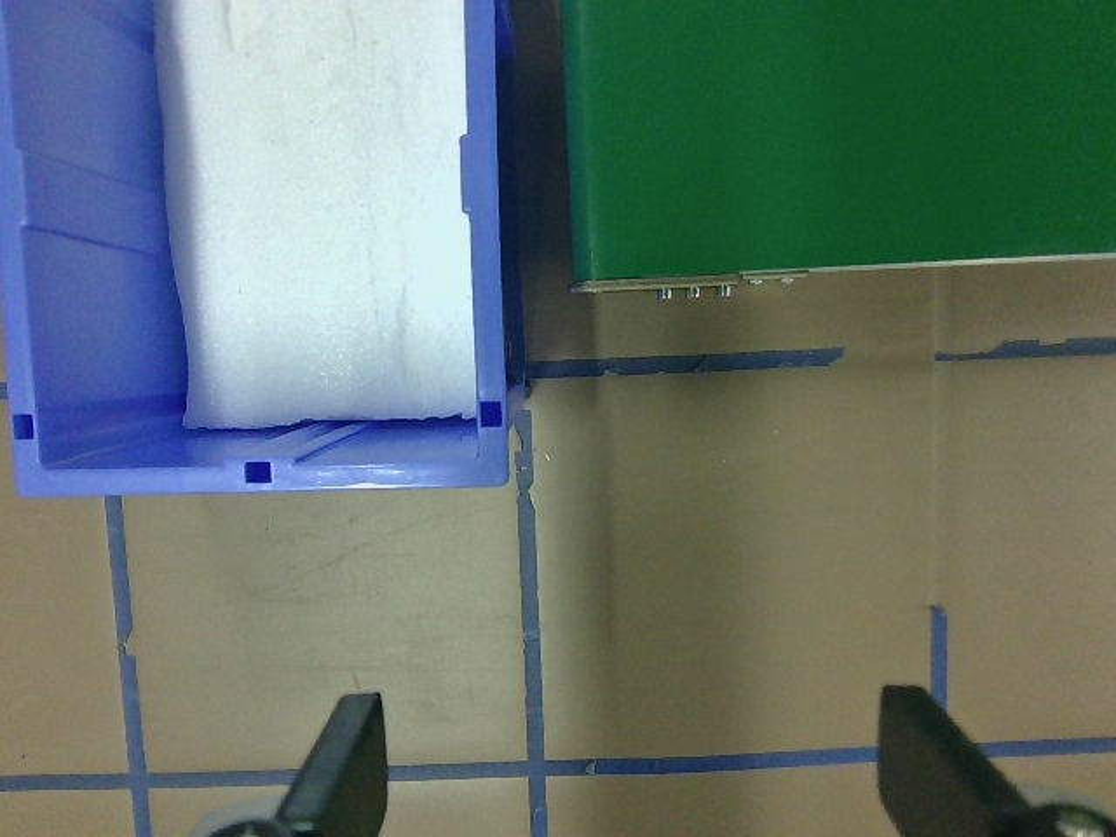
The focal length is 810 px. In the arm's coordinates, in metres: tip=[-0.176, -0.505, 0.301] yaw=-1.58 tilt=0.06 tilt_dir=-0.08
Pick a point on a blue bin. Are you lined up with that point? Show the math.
Blue bin: pixel (88, 271)
Where the gripper would land: (586, 494)
Gap right in the picture ≈ -0.223 m
Gap up in the picture ≈ 0.120 m
Picture right, in the arm's axes = (cos(yaw), sin(yaw)) = (cos(-1.58), sin(-1.58)) = (-0.009, -1.000)
Picture up, in the arm's axes = (-sin(yaw), cos(yaw)) = (1.000, -0.009)
Move = gap right × picture right + gap up × picture up = -0.223 × (-0.009, -1.000) + 0.120 × (1.000, -0.009) = (0.122, 0.222) m
Target = tip + move = (-0.176, -0.505) + (0.122, 0.222) = (-0.054, -0.283) m
Distance to move = √(0.122² + 0.222²) = 0.253 m
Lined up (within 0.02 m)? 0.253 ≥ 0.02, so no
